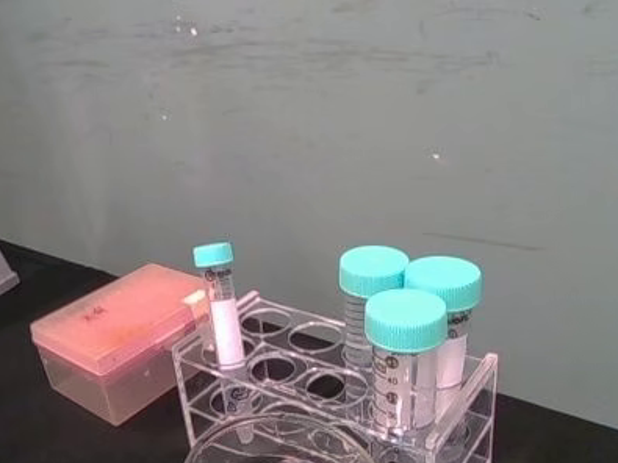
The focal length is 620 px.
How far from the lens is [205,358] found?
33.9cm

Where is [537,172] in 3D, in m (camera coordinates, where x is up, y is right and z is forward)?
(0.055, 0.215, 0.621)

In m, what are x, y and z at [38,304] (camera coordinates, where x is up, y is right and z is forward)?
(-0.068, -0.253, 0.547)

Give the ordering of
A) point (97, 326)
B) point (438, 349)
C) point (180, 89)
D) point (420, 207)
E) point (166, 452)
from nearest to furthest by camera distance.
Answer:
point (438, 349)
point (166, 452)
point (97, 326)
point (420, 207)
point (180, 89)

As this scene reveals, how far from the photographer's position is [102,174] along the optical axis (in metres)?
1.006

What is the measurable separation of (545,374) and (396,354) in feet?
1.645

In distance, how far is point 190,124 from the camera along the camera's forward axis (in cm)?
84.9

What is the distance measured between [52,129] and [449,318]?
93.8cm

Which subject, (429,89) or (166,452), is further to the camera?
(429,89)

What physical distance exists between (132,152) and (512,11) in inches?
22.88

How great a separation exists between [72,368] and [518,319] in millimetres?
486

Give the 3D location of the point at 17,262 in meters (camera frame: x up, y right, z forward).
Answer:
(-0.033, -0.317, 0.638)

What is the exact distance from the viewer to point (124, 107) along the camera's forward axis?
0.911 meters

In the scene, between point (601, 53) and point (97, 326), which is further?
point (601, 53)

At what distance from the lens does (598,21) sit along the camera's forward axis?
549mm

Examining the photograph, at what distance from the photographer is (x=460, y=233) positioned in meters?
0.687

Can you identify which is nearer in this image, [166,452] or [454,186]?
[166,452]

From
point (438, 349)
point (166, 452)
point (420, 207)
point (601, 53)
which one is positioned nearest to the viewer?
point (438, 349)

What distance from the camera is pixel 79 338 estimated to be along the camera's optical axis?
15.28 inches

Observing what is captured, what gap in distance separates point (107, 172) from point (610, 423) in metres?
0.784

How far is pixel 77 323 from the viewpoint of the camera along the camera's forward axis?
15.95 inches

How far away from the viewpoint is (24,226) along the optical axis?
1226mm

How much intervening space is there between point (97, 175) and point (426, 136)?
0.588 meters
